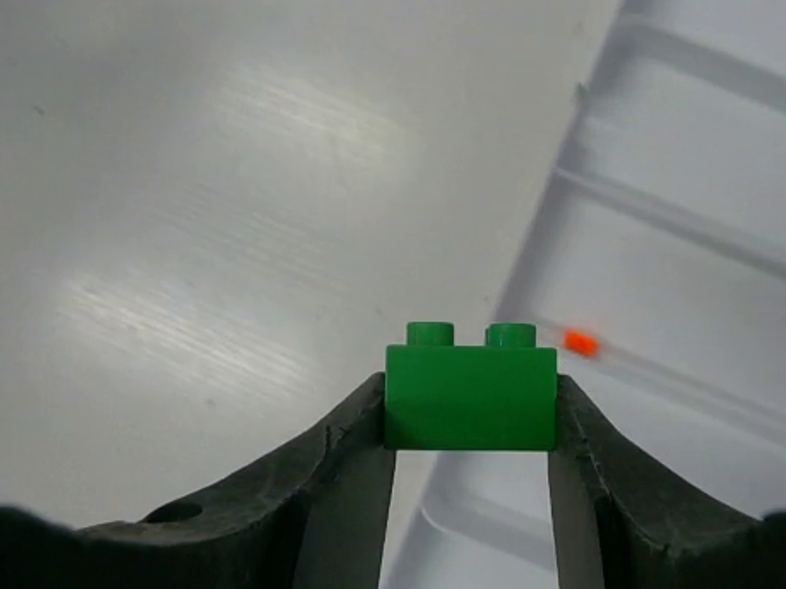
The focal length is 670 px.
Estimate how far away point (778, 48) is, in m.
0.348
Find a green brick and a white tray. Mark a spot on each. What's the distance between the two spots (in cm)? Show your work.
Green brick: at (454, 398), depth: about 13.1 cm
White tray: at (759, 170), depth: about 34.9 cm
Gap across the image: about 17.0 cm
Depth gap = 34.9 - 13.1 = 21.8 cm
Total distance = sqrt(gap across the image^2 + depth gap^2) = sqrt(17.0^2 + 21.8^2) = 27.6 cm
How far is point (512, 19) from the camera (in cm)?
35.4
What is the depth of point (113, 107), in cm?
36.3
